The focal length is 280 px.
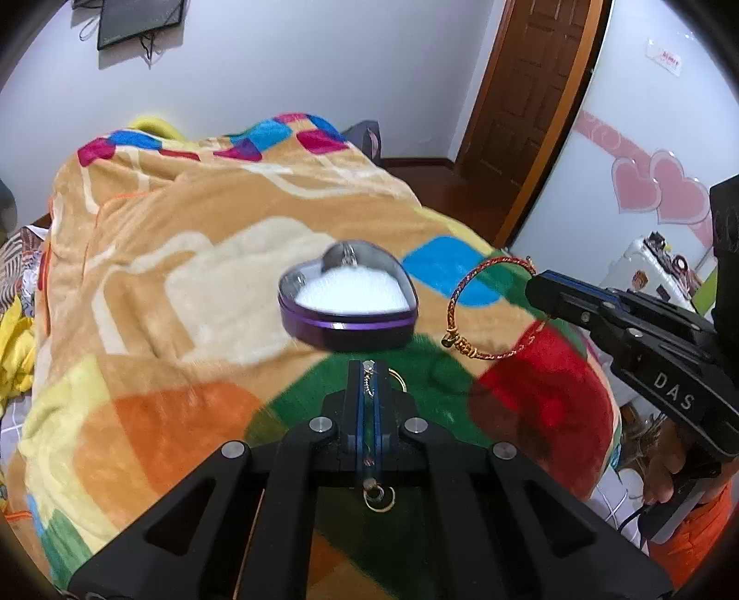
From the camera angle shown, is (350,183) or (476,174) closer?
(350,183)

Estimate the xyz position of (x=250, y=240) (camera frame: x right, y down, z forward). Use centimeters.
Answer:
(-11.9, -5.7, 26.2)

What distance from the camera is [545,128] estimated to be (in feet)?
4.171

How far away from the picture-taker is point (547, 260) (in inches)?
41.75

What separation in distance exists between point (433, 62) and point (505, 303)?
1.861m

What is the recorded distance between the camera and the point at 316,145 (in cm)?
62.0

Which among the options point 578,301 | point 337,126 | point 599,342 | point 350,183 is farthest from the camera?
point 337,126

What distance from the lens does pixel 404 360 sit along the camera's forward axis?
0.196 metres

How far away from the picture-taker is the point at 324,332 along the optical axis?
185 mm

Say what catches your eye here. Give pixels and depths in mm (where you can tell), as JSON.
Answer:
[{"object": "blanket", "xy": [194, 277], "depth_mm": 221}, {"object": "heart-shaped tin", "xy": [349, 305]}]

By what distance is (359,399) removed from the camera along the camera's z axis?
3.78 inches

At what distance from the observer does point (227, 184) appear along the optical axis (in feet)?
0.946

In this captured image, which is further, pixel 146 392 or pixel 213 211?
pixel 213 211

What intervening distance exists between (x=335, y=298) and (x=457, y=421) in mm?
123

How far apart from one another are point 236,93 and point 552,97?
5.757ft

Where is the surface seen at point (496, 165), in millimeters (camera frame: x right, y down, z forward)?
(892, -929, 1704)

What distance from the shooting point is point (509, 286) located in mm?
278

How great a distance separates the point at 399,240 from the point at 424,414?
0.187 meters
